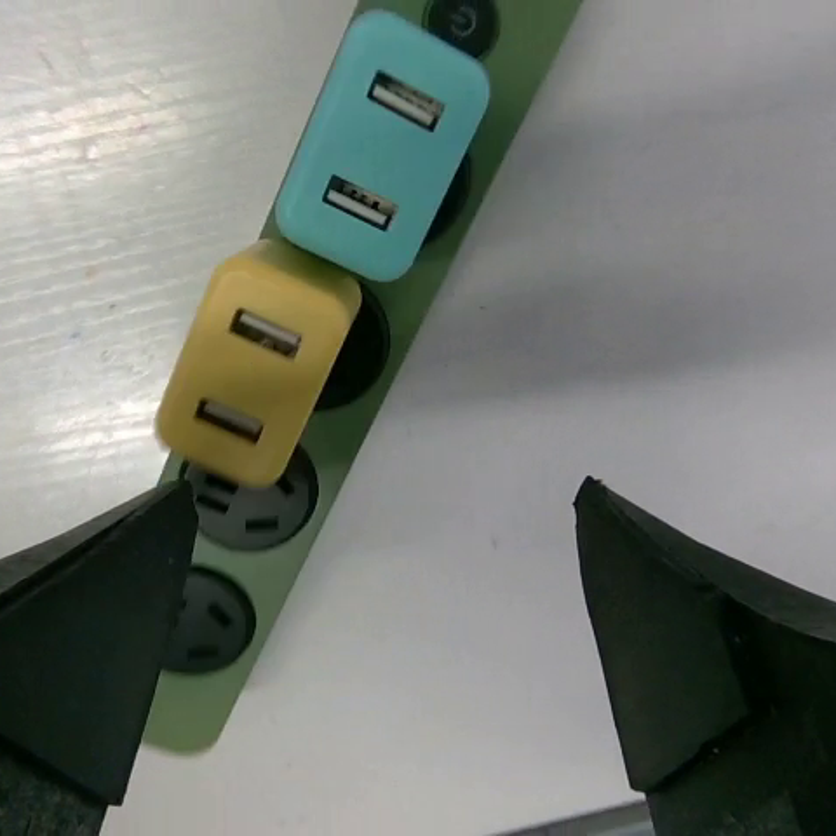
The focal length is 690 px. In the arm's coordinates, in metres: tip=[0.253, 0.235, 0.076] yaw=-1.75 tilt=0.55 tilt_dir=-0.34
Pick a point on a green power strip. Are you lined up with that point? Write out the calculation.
Green power strip: pixel (514, 35)
Where the gripper would land: (373, 441)
Error right in the image: about 0.033 m
Error up in the image: about 0.097 m
Image right, in the arm's axes = (cos(yaw), sin(yaw)) = (cos(-1.75), sin(-1.75)) = (-0.178, -0.984)
Image up, in the arm's axes = (-sin(yaw), cos(yaw)) = (0.984, -0.178)
Move = error right * image right + error up * image up = 0.033 * (-0.178, -0.984) + 0.097 * (0.984, -0.178) = (0.090, -0.050) m
Goal = tip + move = (0.253, 0.235) + (0.090, -0.050) = (0.343, 0.185) m
Length of the move = sqrt(0.090^2 + (-0.050)^2) = 0.103 m
Lined up (within 0.02 m)? 0.103 >= 0.02, so no
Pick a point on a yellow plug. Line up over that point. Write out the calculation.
Yellow plug: pixel (277, 309)
Where the gripper would land: (373, 441)
Error right in the image: about -0.019 m
Error up in the image: about 0.044 m
Image right, in the arm's axes = (cos(yaw), sin(yaw)) = (cos(-1.75), sin(-1.75)) = (-0.178, -0.984)
Image up, in the arm's axes = (-sin(yaw), cos(yaw)) = (0.984, -0.178)
Move = error right * image right + error up * image up = -0.019 * (-0.178, -0.984) + 0.044 * (0.984, -0.178) = (0.047, 0.011) m
Goal = tip + move = (0.253, 0.235) + (0.047, 0.011) = (0.300, 0.246) m
Length of the move = sqrt(0.047^2 + 0.011^2) = 0.048 m
Lined up to begin with (within 0.02 m)? 0.048 >= 0.02, so no
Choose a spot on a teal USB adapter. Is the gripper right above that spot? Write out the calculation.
Teal USB adapter: pixel (401, 105)
Where the gripper would land: (373, 441)
Error right in the image: about 0.003 m
Error up in the image: about 0.078 m
Image right, in the arm's axes = (cos(yaw), sin(yaw)) = (cos(-1.75), sin(-1.75)) = (-0.178, -0.984)
Image up, in the arm's axes = (-sin(yaw), cos(yaw)) = (0.984, -0.178)
Move = error right * image right + error up * image up = 0.003 * (-0.178, -0.984) + 0.078 * (0.984, -0.178) = (0.076, -0.017) m
Goal = tip + move = (0.253, 0.235) + (0.076, -0.017) = (0.329, 0.218) m
Length of the move = sqrt(0.076^2 + (-0.017)^2) = 0.078 m
Lined up (within 0.02 m)? 0.078 >= 0.02, so no
